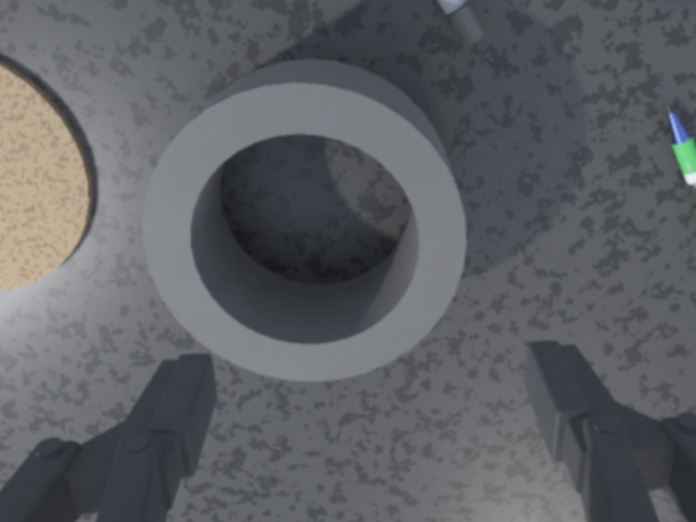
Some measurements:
Q: For pixel 681,294 and pixel 280,76, whose distance to the camera is larger?
A: It would be pixel 681,294.
Q: Answer this for the image: pixel 678,180 closer to the camera than pixel 289,109?
A: No.
Q: Estimate the camera's range to pixel 655,267.
A: Somewhere near 284 mm.
Q: Along the viewing direction, how far away is pixel 598,332?
A: Estimated at 298 mm.
Q: What's the camera depth reading for pixel 295,427?
A: The camera is 324 mm from pixel 295,427.
Q: Can you estimate how far pixel 289,109 is from pixel 280,76?
A: 17 mm
